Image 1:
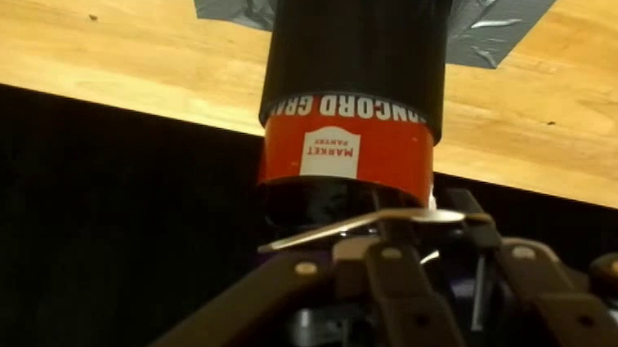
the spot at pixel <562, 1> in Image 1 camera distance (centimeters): 26.1
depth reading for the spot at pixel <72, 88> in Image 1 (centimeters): 43.5
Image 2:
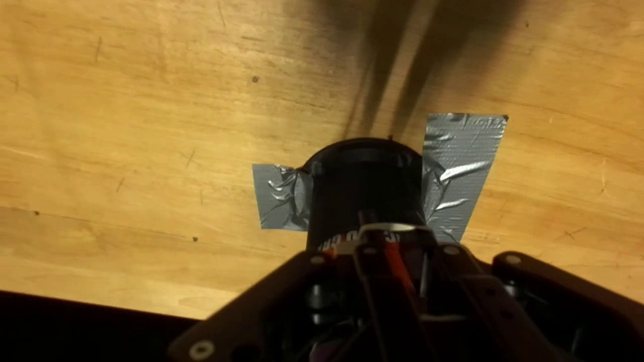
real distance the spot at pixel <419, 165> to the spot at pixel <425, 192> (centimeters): 2.8
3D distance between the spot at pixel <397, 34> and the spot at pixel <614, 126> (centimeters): 14.8
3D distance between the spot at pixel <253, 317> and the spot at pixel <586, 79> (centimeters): 21.9
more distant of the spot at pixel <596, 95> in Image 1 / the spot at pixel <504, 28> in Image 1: spot at pixel <596, 95> in Image 1
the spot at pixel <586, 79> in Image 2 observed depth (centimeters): 20.6
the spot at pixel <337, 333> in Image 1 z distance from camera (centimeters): 12.3
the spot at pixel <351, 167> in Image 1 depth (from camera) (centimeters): 22.2
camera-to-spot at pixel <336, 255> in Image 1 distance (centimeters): 13.2
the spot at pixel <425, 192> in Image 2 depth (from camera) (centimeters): 26.7
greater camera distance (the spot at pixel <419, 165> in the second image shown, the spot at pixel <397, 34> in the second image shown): spot at pixel <419, 165> in the second image shown
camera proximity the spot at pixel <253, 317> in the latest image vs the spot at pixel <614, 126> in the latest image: spot at pixel <253, 317> in the latest image
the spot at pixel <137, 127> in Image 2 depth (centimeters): 24.5
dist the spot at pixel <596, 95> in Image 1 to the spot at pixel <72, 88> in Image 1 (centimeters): 35.1
